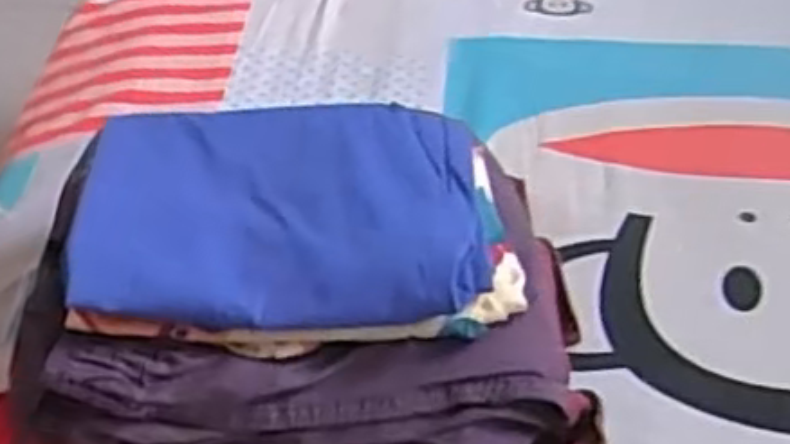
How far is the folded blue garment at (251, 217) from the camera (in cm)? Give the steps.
Opposite edges: (69, 225), (492, 225)
True span ≈ 22.7 cm
Span in pixels = 492 − 69 = 423 px
Focal length ≈ 1140 px
Distance from the camera = focal length × true span / span in pixels = 1140 × 22.7 / 423 = 61.2 cm
